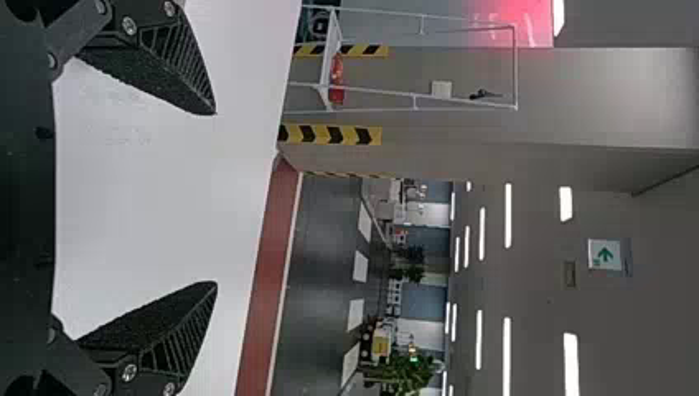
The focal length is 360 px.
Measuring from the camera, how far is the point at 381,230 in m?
10.47

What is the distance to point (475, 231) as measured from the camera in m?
9.89

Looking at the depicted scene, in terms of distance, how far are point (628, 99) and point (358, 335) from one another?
6.93 m

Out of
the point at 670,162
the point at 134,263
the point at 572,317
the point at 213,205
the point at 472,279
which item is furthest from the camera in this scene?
the point at 472,279

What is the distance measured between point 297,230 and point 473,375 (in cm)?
702.3

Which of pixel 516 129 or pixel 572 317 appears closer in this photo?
pixel 516 129

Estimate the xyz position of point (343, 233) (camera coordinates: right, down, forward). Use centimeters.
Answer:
(-17.1, 57.0, 553.6)

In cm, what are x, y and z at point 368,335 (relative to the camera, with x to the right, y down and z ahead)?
(33.5, 342.1, 877.7)

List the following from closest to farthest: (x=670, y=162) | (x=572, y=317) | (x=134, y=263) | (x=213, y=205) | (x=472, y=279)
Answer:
(x=134, y=263), (x=213, y=205), (x=670, y=162), (x=572, y=317), (x=472, y=279)

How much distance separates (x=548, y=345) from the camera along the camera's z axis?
4.34 meters

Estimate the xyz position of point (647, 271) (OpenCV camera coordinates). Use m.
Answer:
(2.148, 0.551, 2.606)

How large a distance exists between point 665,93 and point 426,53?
1437 mm

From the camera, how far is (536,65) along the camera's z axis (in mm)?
2260

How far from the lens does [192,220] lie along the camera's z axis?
0.41m

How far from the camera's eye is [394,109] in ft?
7.31

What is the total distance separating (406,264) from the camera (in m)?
14.36

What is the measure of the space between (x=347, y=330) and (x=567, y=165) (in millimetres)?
4963

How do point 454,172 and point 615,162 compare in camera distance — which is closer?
point 615,162

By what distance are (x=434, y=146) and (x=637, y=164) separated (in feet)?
4.24

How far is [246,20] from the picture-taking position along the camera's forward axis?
503 millimetres

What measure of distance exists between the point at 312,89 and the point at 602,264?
261.6 cm

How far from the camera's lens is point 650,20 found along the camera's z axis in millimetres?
3073
